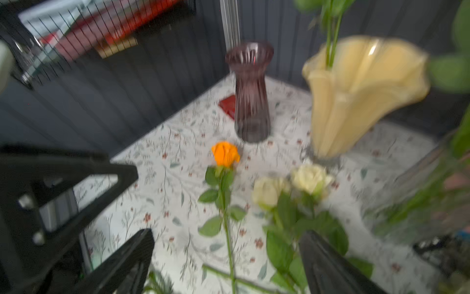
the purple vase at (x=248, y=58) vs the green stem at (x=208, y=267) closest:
the green stem
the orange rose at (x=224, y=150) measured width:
0.057 meters
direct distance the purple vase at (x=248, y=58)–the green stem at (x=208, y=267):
0.394 meters
